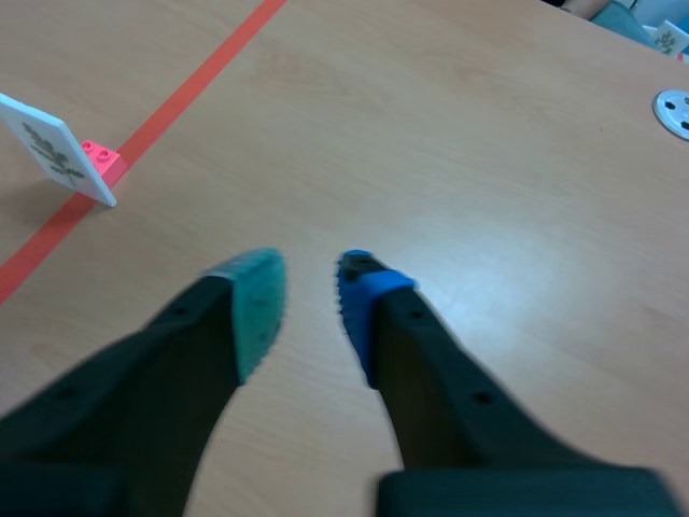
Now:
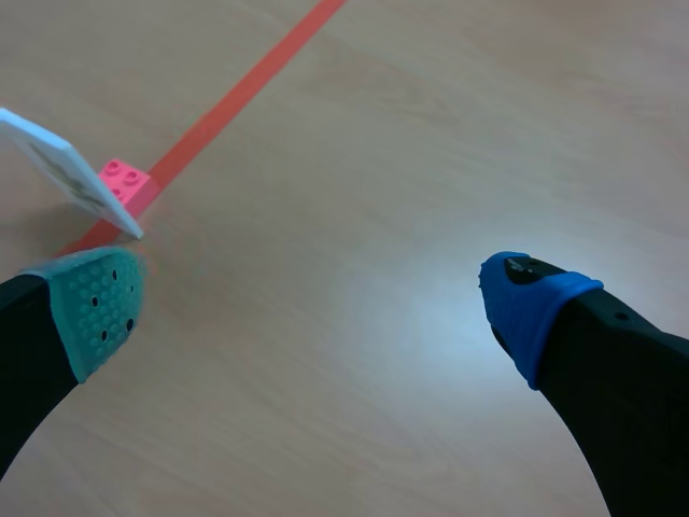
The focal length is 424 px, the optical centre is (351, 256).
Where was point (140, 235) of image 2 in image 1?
[114, 203]
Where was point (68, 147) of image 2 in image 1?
[61, 123]
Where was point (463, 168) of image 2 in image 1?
[381, 144]
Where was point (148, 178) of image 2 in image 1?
[117, 156]
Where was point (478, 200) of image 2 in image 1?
[393, 169]
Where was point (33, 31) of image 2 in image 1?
out of view
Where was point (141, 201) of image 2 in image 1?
[113, 176]
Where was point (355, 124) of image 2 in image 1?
[292, 110]
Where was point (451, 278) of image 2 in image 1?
[373, 229]
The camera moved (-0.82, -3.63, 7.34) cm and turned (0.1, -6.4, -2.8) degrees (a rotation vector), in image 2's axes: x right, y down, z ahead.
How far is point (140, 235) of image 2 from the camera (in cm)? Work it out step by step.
In image 1: (114, 203)
Lens distortion: small
Without the rotation = (114, 203) rotated by (-0.1, 6.4, 2.8) degrees = (175, 197)
Disparity in y = 197 - 235 = -38 px
Pixels from centre = 197 - 256 = -59 px
Depth = (focal length * move down - pixels from centre * move ahead) / disparity = (424 * (-3.63) - (-59) * 7.34) / (-38) = (-1539.12 - (-433.06)) / (-38) = -1106.06 / (-38) = 29.1 cm
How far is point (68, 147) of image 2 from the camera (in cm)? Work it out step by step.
In image 1: (61, 123)
Lens distortion: small
Without the rotation = (61, 123) rotated by (-0.1, 6.4, 2.8) degrees = (132, 120)
Disparity in x = 132 - 68 = 64 px
Pixels from centre = 132 - 351 = -219 px
Depth = (focal length * move right - pixels from centre * move ahead) / disparity = (424 * (-0.82) - (-219) * 7.34) / 64 = (-347.68 - (-1607.46)) / 64 = 1259.78 / 64 = 19.7 cm
